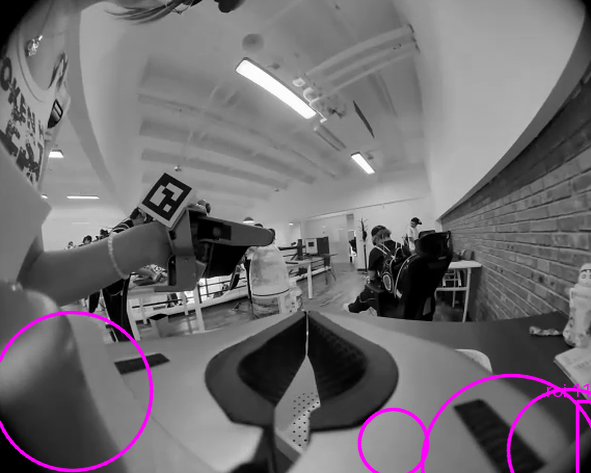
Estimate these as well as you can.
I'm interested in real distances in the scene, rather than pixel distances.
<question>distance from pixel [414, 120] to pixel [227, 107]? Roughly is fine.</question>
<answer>Around 3.3 meters.</answer>
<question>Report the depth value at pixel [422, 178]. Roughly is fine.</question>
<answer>Its depth is about 3.5 meters.</answer>
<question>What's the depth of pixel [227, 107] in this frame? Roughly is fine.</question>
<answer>Approximately 2.1 meters.</answer>
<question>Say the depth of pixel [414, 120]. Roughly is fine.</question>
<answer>That's 2.0 meters.</answer>
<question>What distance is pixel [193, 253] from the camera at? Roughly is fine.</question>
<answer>Close to 0.2 meters.</answer>
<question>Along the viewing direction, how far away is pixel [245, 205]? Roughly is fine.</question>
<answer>Roughly 6.2 meters.</answer>
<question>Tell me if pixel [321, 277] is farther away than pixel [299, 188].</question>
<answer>nope</answer>
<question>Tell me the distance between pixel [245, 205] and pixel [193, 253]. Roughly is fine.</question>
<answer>Straight line: 6.4 meters.</answer>
